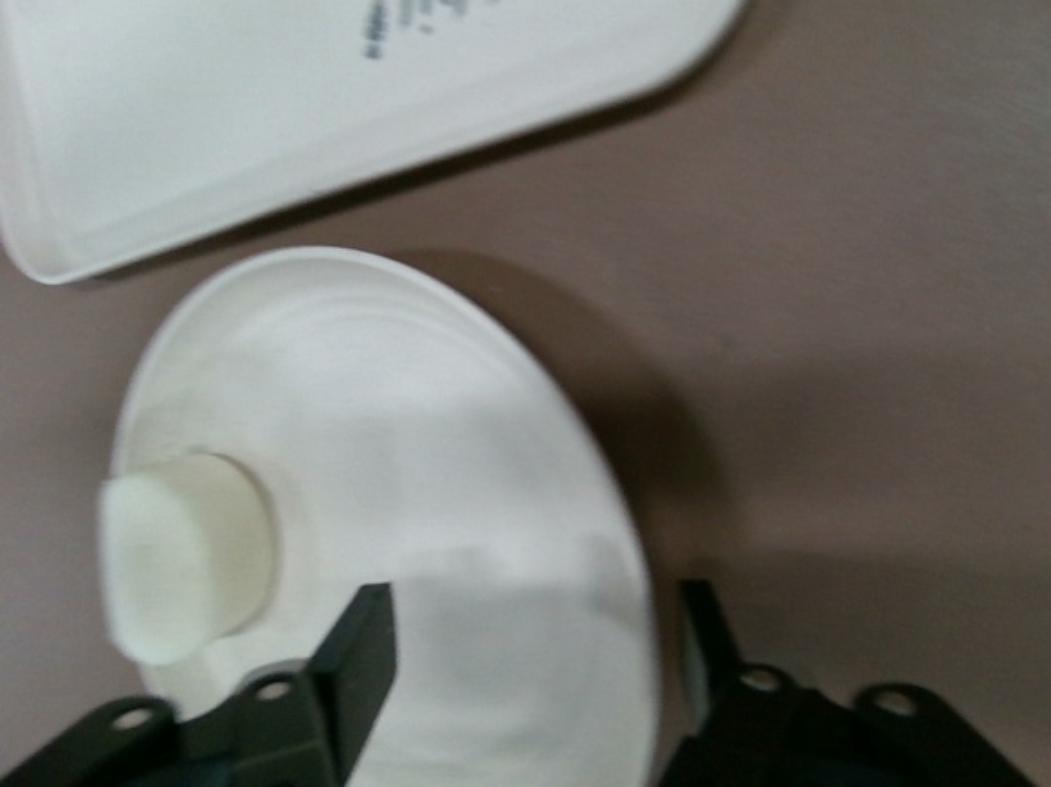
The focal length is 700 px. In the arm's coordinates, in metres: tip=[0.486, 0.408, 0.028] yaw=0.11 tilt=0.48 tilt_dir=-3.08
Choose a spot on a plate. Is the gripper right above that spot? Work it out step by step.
Plate: pixel (422, 461)
Spot straight below the gripper: (573, 580)
Gap right in the image ≈ -0.048 m
Gap up in the image ≈ 0.026 m
Image right, in the arm's axes = (cos(yaw), sin(yaw)) = (cos(0.11), sin(0.11)) = (0.994, 0.110)
Image up, in the arm's axes = (-sin(yaw), cos(yaw)) = (-0.110, 0.994)
Move = gap right * image right + gap up * image up = -0.048 * (0.994, 0.110) + 0.026 * (-0.110, 0.994) = (-0.051, 0.021) m
Target = tip + move = (0.486, 0.408) + (-0.051, 0.021) = (0.435, 0.429) m
Length of the move = sqrt((-0.051)^2 + 0.021^2) = 0.055 m
Lined up (within 0.02 m)? 0.055 >= 0.02, so no
